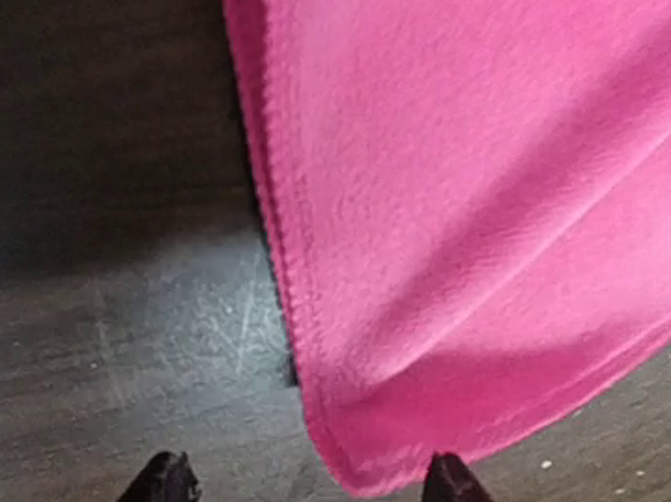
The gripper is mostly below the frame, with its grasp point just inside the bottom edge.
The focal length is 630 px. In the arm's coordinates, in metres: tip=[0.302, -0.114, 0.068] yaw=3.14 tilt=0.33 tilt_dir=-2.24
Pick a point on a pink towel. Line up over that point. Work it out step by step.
Pink towel: pixel (557, 71)
Going straight down, the gripper lands at: (259, 351)
Error right in the picture ≈ 0.069 m
Error up in the picture ≈ 0.066 m
Picture right, in the arm's axes = (cos(yaw), sin(yaw)) = (cos(3.14), sin(3.14)) = (-1.000, 0.002)
Picture up, in the arm's axes = (-sin(yaw), cos(yaw)) = (-0.002, -1.000)
Move = error right * picture right + error up * picture up = 0.069 * (-1.000, 0.002) + 0.066 * (-0.002, -1.000) = (-0.069, -0.066) m
New position = tip + move = (0.302, -0.114) + (-0.069, -0.066) = (0.233, -0.180) m
Distance to move = sqrt((-0.069)^2 + (-0.066)^2) = 0.095 m
Lined up already (within 0.02 m)? 0.095 >= 0.02, so no
